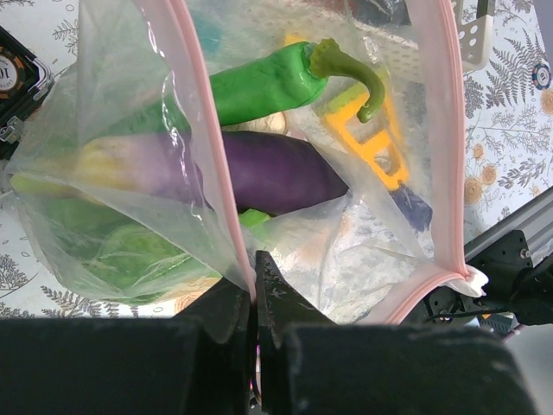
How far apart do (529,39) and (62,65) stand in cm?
63.4

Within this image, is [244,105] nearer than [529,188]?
Yes

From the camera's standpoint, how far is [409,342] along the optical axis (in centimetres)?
3.3

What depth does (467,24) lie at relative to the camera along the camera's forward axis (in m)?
0.493

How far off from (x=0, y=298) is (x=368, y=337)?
372mm

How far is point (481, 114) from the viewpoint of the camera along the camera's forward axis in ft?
1.747

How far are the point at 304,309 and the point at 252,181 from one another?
9.6 cm

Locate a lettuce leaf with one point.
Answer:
(112, 250)

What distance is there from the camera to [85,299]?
33.1 cm

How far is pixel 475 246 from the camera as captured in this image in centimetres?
52.6

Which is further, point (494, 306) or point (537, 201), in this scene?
point (537, 201)

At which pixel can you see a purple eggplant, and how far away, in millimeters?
(277, 171), 181 millimeters

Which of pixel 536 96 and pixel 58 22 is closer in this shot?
pixel 58 22

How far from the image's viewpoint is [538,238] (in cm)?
58.4

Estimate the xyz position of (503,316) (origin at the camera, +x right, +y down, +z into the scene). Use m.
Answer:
(0.325, 0.157, 0.540)

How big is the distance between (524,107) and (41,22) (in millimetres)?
630

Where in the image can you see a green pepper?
(272, 81)

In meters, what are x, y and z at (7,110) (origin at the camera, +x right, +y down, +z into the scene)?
(-0.208, -0.075, 0.276)

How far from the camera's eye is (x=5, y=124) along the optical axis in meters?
0.274

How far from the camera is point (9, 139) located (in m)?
0.281
